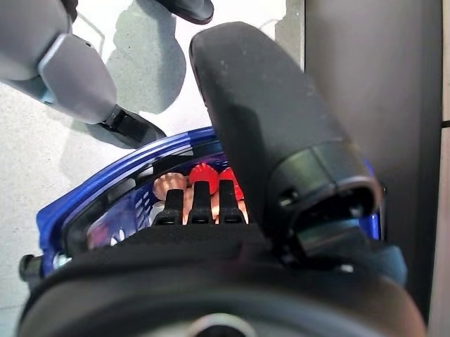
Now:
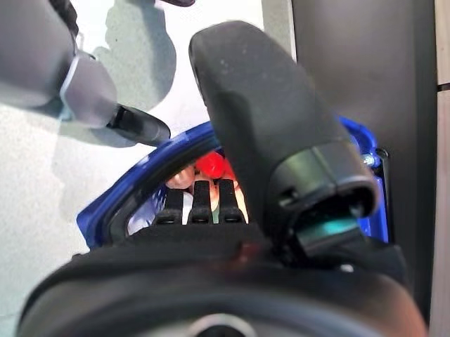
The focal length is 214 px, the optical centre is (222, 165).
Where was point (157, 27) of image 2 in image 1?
[171, 40]
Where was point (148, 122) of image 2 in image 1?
[148, 130]
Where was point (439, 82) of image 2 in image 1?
[444, 118]
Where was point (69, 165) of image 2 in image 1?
[62, 162]
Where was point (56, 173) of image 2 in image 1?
[48, 169]
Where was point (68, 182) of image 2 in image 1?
[58, 179]
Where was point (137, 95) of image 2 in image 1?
[141, 102]
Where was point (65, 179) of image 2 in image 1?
[56, 176]
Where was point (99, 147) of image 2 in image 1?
[95, 148]
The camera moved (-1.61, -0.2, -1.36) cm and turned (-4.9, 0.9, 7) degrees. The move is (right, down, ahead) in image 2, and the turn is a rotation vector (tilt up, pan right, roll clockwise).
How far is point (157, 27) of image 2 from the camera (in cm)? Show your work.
In image 1: (171, 40)
Lens distortion: small
Without the rotation = (171, 40) rotated by (4.9, -0.9, -7) degrees = (148, 21)
Shift in x = 148 - 157 = -9 px, too small to triangulate
Depth ~ 46.3 cm
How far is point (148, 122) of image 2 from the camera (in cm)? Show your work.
In image 1: (148, 130)
Lens distortion: small
Without the rotation = (148, 130) rotated by (4.9, -0.9, -7) degrees = (138, 120)
Shift in x = 138 - 148 = -10 px
Pixels from centre = 138 - 222 = -84 px
Depth = (focal length * move right - pixels from centre * move ahead) / shift = (214 * (-1.61) - (-84) * (-1.36)) / (-10) = (-344.54 - 114.24) / (-10) = -458.78 / (-10) = 45.9 cm
